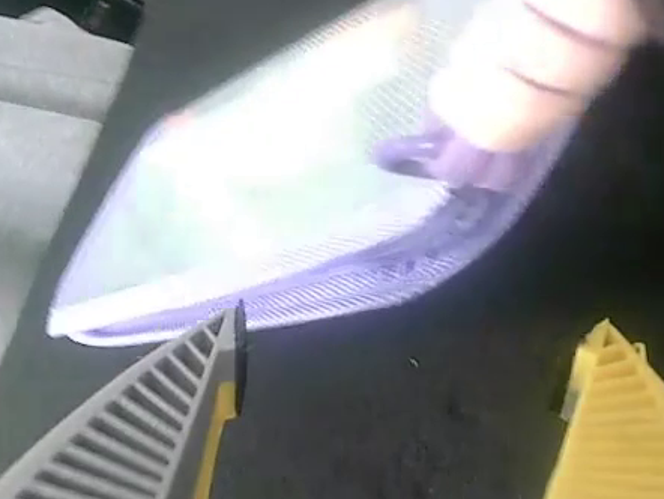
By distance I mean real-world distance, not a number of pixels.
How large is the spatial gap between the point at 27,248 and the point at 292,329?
0.417 m

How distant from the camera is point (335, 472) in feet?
0.779

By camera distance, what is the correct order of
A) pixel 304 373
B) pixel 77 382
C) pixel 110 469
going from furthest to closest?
pixel 77 382, pixel 304 373, pixel 110 469

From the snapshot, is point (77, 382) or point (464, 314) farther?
point (77, 382)

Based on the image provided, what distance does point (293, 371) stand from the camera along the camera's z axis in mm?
272

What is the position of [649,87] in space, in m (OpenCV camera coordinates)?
(0.088, -0.045, 0.192)

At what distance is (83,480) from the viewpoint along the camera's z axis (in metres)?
0.087

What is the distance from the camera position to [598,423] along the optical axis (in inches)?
4.14

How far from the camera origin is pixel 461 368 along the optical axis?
0.690ft

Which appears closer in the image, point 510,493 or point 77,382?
point 510,493

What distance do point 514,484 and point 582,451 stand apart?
9.4 cm

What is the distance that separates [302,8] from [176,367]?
28.5 cm

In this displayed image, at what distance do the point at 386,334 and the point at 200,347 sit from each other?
0.419 feet

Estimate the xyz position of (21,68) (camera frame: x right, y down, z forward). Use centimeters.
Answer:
(-28.3, -16.5, 61.3)

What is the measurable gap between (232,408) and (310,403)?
147 mm

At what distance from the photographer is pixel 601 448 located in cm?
10.0

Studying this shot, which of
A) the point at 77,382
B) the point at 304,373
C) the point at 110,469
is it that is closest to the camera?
the point at 110,469

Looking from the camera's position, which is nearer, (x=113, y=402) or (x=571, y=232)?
(x=113, y=402)

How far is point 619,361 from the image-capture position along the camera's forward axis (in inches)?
4.60

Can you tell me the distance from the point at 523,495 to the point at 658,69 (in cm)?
12.1

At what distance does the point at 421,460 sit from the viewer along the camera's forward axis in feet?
0.694

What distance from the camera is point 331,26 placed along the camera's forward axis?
0.329 m

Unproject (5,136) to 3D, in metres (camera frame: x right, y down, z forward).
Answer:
(-0.287, -0.100, 0.592)
